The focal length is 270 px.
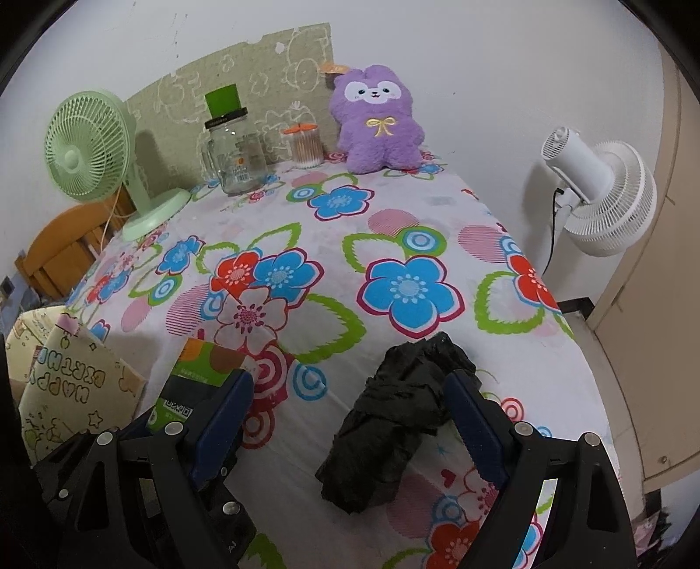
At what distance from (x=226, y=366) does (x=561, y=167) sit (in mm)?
605

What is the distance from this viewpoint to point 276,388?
165mm

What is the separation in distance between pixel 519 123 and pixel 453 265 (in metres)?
0.516

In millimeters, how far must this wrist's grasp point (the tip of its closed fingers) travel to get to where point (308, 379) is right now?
48

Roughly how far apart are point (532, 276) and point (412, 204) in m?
0.162

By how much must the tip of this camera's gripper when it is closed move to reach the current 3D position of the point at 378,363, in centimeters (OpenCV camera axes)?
(1.9, 0.4, 3.9)

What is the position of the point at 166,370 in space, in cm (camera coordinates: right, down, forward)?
(-15.1, 5.8, 18.3)

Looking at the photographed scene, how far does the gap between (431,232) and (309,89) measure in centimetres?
39.1

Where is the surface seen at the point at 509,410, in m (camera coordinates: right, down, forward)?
(0.097, 0.066, 0.131)

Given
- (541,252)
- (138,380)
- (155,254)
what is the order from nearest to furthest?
(138,380) < (155,254) < (541,252)

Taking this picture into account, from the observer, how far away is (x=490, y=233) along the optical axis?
0.247 m

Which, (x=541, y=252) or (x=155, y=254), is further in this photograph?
(x=541, y=252)

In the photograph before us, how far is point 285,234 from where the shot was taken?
0.942ft

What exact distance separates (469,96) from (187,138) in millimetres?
601

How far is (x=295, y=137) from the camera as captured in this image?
38.6cm

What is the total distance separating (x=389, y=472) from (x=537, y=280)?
0.657ft

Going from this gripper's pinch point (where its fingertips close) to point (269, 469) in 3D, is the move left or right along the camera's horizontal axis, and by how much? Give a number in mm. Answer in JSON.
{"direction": "left", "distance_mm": 46}

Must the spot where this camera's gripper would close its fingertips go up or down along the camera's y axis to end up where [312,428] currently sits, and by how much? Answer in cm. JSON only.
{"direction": "down", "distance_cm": 3.8}

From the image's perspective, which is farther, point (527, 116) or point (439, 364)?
point (527, 116)

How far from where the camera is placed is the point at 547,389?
0.133 meters

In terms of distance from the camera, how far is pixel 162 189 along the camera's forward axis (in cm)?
50.3

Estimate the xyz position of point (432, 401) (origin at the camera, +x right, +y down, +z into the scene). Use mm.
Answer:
(38, 46, 112)

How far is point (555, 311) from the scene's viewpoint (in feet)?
0.561

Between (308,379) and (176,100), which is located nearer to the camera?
(308,379)

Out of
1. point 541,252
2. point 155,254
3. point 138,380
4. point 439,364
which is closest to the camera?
point 439,364

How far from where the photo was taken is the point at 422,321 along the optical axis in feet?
0.609

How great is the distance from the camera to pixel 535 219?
60.5 cm
